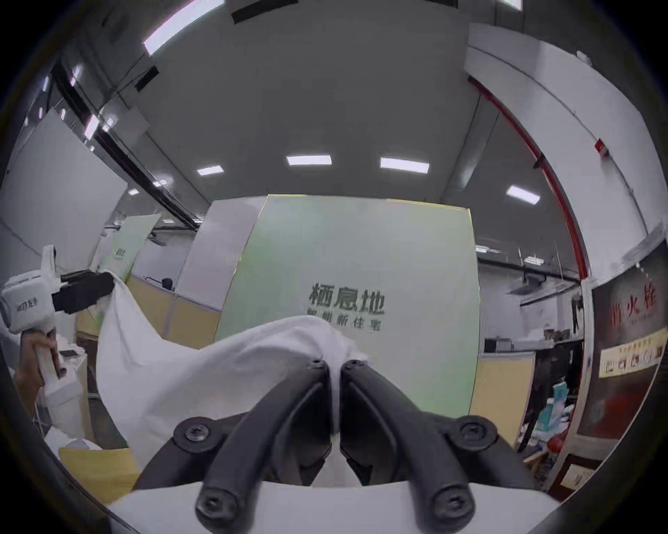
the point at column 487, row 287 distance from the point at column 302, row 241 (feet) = 17.8
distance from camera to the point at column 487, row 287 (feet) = 13.9
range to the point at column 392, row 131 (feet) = 9.5
